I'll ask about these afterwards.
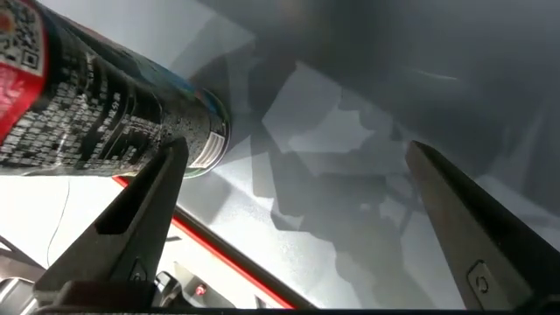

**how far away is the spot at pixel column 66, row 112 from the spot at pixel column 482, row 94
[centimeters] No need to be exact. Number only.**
25

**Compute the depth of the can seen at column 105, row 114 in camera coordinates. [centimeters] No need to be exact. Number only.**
10

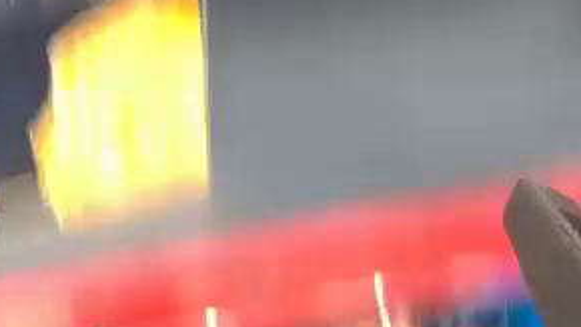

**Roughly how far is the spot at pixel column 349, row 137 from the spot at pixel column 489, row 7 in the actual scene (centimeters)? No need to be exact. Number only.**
13

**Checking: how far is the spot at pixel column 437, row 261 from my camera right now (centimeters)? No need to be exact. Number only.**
29

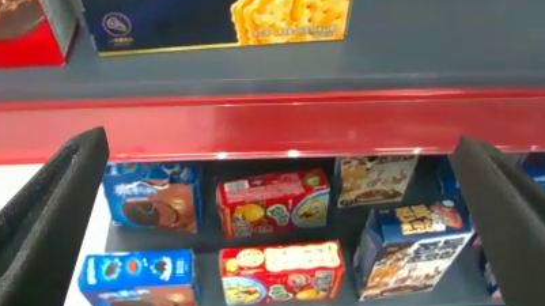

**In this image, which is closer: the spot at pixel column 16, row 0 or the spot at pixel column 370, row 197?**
spot at pixel column 16, row 0

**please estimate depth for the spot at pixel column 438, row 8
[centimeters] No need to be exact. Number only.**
31

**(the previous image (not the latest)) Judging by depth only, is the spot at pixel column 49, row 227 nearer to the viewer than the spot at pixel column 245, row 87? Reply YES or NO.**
YES

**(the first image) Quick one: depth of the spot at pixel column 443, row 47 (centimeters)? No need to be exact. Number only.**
22

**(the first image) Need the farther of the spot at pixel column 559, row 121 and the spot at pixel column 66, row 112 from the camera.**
spot at pixel column 559, row 121

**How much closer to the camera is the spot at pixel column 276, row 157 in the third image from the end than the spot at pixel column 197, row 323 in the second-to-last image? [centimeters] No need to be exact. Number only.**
5

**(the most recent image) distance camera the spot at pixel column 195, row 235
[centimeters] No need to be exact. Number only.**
62

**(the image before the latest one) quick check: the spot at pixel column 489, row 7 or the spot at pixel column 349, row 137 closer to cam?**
spot at pixel column 349, row 137

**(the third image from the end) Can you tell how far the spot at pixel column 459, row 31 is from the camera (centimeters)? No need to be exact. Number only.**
22

